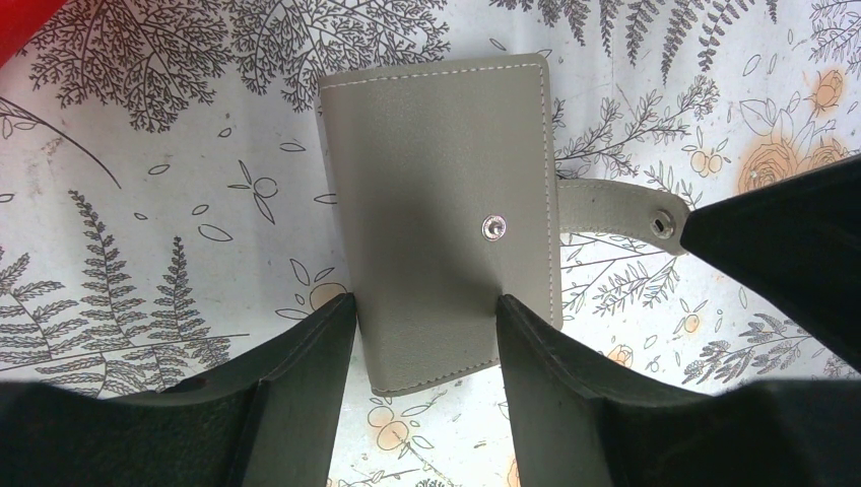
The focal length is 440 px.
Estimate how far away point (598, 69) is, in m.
0.17
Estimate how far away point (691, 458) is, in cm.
4.6
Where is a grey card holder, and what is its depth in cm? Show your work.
Location: (441, 131)
Edges: (432, 64), (472, 371)
Size in pixels = √((472 - 432)² + (371 - 64)²) = 310 px
True size ≈ 10.1 cm
Distance from the camera = focal length · true size / size in pixels = 440 · 10.1 / 310 = 14.3 cm
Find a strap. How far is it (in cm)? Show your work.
Location: (611, 207)
Edges: (618, 233), (628, 184)
Size in pixels = √((628 - 618)² + (233 - 184)²) = 50 px
True size ≈ 1.8 cm
Distance from the camera = focal length · true size / size in pixels = 440 · 1.8 / 50 = 15.8 cm
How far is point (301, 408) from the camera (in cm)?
9.0
